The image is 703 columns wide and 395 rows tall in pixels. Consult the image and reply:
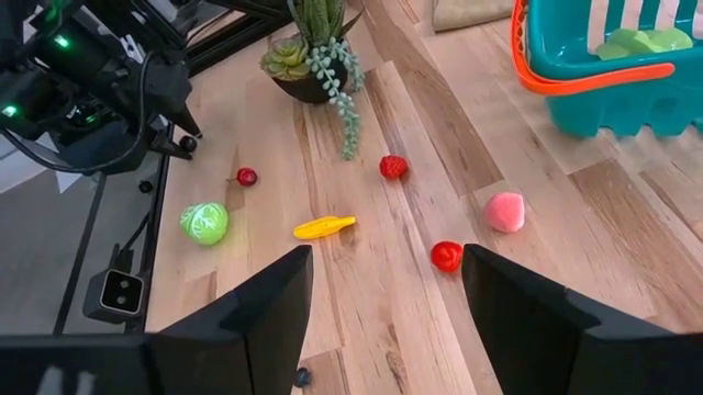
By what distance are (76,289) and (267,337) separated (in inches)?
91.12

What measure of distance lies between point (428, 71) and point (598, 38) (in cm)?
16.7

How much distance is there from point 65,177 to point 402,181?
3020 millimetres

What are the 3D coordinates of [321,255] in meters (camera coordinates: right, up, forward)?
(-0.036, -0.055, 0.346)

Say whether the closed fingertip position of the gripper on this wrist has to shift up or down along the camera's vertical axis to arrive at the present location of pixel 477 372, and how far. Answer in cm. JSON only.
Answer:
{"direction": "down", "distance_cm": 10.4}

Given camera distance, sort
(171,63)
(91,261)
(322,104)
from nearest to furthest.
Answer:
(171,63) → (322,104) → (91,261)

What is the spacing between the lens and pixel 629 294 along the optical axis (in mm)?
239

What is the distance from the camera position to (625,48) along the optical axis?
0.945 ft

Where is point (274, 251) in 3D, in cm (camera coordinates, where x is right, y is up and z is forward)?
(-8.8, -5.6, 37.0)

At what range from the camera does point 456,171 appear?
336 millimetres

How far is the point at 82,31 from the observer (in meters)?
0.337

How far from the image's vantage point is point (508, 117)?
344 millimetres

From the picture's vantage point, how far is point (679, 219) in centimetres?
24.9

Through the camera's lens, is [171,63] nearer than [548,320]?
No

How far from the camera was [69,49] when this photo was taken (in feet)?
1.087

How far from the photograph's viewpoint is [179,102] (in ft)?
1.326

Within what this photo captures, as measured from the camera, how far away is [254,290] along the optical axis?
0.242 ft

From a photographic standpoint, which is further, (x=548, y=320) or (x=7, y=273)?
(x=7, y=273)

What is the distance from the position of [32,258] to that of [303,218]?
2615 millimetres

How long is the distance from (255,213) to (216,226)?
0.144 feet

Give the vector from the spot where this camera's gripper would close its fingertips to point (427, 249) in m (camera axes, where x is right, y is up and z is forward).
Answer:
(0.049, -0.026, 0.199)

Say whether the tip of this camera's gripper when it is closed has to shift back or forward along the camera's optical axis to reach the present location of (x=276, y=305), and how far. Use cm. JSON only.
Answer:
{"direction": "back", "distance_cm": 3.8}

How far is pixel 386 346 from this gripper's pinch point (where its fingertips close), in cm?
19.8

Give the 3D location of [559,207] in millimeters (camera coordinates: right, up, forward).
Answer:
(161, -8, 284)

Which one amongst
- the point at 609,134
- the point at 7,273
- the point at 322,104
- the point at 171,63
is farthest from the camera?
the point at 7,273

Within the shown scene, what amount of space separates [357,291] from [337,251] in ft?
0.149

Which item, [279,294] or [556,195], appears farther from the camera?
[556,195]
